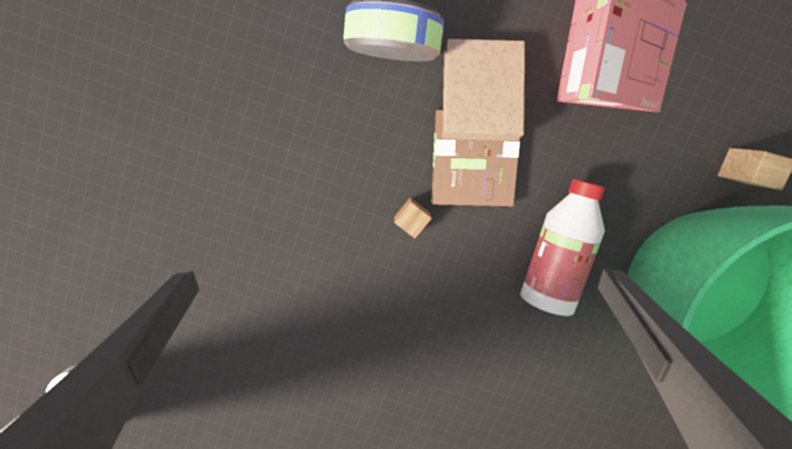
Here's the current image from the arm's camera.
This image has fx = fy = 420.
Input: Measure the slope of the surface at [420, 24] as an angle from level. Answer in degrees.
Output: 31 degrees
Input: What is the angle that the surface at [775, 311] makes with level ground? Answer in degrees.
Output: 72 degrees
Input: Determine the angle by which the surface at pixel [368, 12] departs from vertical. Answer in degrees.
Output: 61 degrees
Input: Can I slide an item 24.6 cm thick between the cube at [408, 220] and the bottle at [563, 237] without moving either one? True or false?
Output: false
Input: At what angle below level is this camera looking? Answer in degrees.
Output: 76 degrees
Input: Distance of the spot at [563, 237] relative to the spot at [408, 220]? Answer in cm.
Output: 15.1 cm
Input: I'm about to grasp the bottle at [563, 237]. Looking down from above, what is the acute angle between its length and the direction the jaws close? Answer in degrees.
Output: 76 degrees
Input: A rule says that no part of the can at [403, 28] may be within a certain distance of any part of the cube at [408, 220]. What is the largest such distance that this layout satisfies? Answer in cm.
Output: 13.5 cm
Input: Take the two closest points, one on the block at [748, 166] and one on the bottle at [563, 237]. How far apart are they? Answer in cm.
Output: 13.1 cm
